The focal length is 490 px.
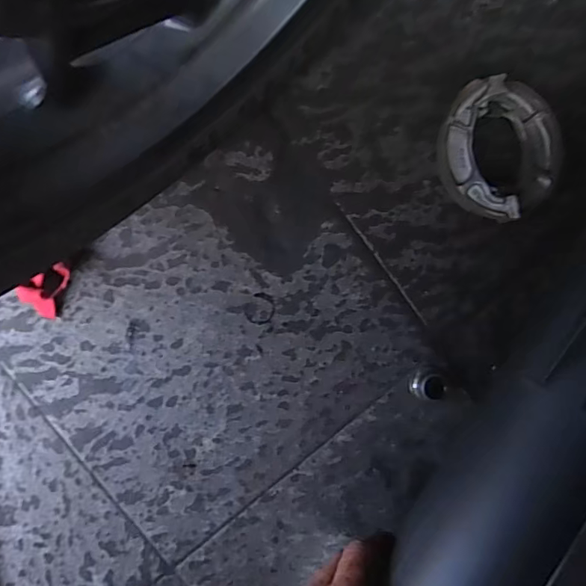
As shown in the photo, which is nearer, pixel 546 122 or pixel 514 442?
pixel 514 442

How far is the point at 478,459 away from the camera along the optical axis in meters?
0.344

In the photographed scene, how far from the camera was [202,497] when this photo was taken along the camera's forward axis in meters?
0.413

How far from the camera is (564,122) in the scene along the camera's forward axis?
0.446 m

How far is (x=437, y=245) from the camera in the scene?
0.443m

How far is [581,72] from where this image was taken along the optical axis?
1.518 ft

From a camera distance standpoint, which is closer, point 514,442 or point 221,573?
point 514,442

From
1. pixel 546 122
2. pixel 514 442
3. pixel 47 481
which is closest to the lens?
pixel 514 442

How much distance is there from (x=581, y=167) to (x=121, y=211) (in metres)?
0.400

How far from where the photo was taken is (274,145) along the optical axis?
42.2 cm

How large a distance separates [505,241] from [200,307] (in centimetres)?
28.4

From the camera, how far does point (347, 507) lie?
430 millimetres

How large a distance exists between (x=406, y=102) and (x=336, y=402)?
0.904 feet

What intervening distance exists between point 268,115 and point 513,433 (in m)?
0.312

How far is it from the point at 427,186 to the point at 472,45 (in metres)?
0.137

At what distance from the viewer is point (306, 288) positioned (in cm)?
42.6

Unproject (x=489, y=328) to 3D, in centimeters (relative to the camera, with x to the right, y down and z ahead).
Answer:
(17.9, 3.2, 44.7)

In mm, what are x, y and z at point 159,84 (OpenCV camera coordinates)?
(-79, -124, 291)

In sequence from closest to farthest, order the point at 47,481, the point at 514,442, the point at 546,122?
the point at 514,442 < the point at 47,481 < the point at 546,122

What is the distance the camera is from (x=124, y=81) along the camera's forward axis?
28.3 cm

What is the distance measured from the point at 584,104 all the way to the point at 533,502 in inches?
14.38

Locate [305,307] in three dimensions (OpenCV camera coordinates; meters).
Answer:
(0.011, 0.013, 0.426)
